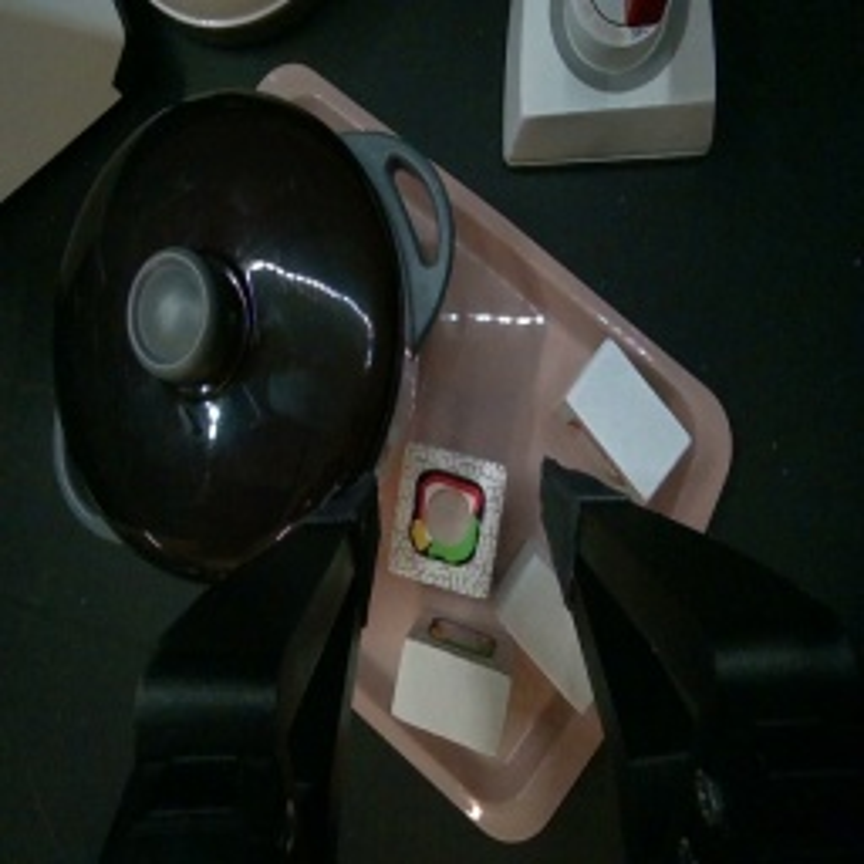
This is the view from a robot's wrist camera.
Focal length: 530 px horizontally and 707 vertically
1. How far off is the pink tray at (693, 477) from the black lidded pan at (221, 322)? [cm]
16.6 cm.
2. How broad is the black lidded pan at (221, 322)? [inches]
4.4 in.
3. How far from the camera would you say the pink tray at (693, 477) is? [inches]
7.7 in.
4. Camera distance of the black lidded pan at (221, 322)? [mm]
138 mm.
